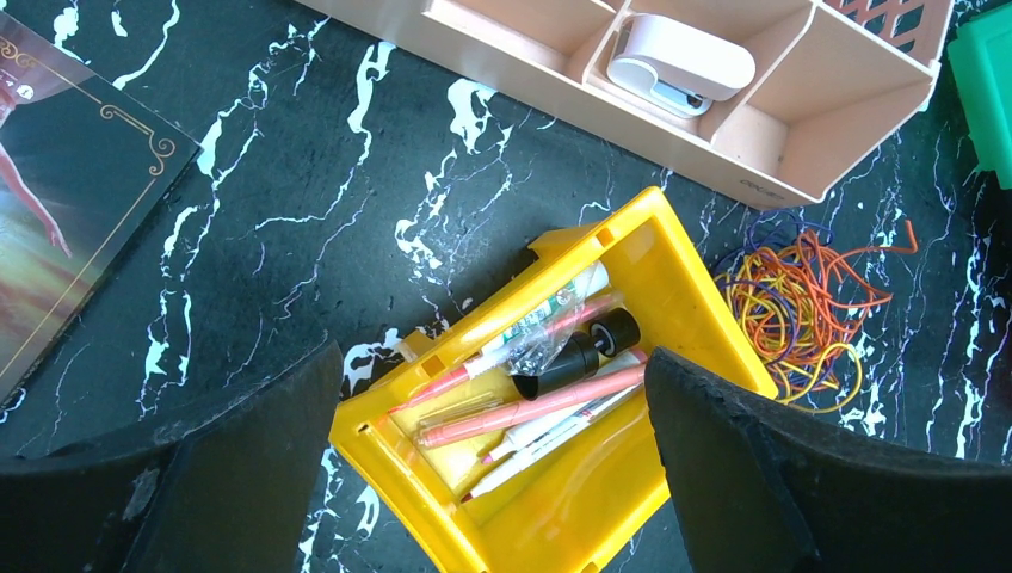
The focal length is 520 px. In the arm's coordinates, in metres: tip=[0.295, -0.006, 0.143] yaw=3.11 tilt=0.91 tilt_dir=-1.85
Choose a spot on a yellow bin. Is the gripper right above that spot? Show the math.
Yellow bin: at (553, 524)
Going straight down, the gripper lands at: (448, 336)
Gap right in the image ≈ 0.060 m
Gap up in the image ≈ -0.096 m
Image right, in the arm's axes = (cos(yaw), sin(yaw)) = (cos(3.11), sin(3.11)) = (-1.000, 0.032)
Image up, in the arm's axes = (-sin(yaw), cos(yaw)) = (-0.032, -1.000)
Move = gap right * image right + gap up * image up = 0.060 * (-1.000, 0.032) + (-0.096) * (-0.032, -1.000) = (-0.057, 0.098) m
Goal = tip + move = (0.295, -0.006) + (-0.057, 0.098) = (0.238, 0.092) m
Length of the move = sqrt((-0.057)^2 + 0.098^2) = 0.113 m
Lined up (within 0.02 m)? 0.113 >= 0.02, so no
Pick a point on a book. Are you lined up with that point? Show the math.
Book: at (96, 155)
Going straight down, the gripper lands at: (448, 336)
Gap right in the image ≈ -0.141 m
Gap up in the image ≈ 0.076 m
Image right, in the arm's axes = (cos(yaw), sin(yaw)) = (cos(3.11), sin(3.11)) = (-1.000, 0.032)
Image up, in the arm's axes = (-sin(yaw), cos(yaw)) = (-0.032, -1.000)
Move = gap right * image right + gap up * image up = -0.141 * (-1.000, 0.032) + 0.076 * (-0.032, -1.000) = (0.139, -0.081) m
Goal = tip + move = (0.295, -0.006) + (0.139, -0.081) = (0.434, -0.087) m
Length of the move = sqrt(0.139^2 + (-0.081)^2) = 0.161 m
Lined up (within 0.02 m)? 0.161 >= 0.02, so no
